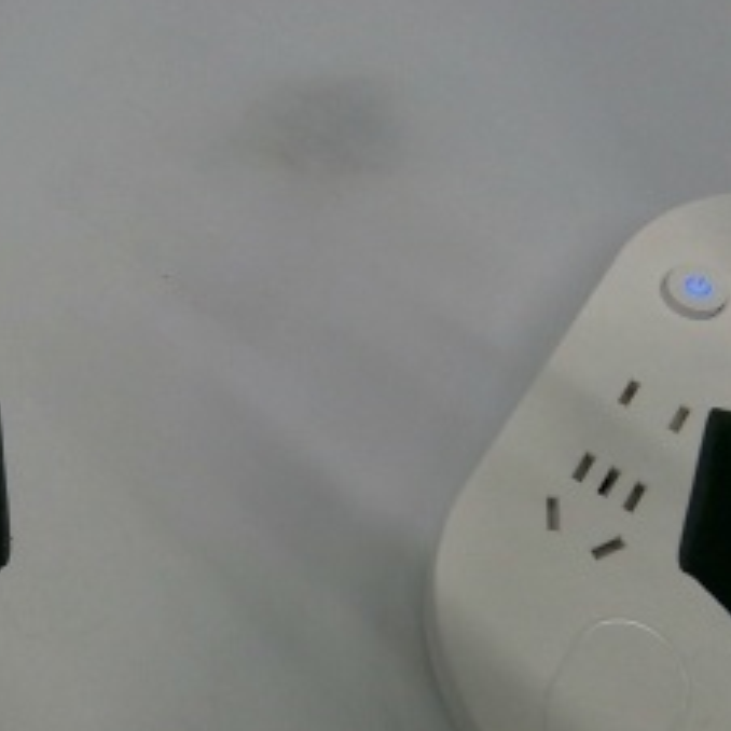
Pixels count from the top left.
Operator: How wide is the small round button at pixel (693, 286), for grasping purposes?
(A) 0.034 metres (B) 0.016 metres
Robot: B
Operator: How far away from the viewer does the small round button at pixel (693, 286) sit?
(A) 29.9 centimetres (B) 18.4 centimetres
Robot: B
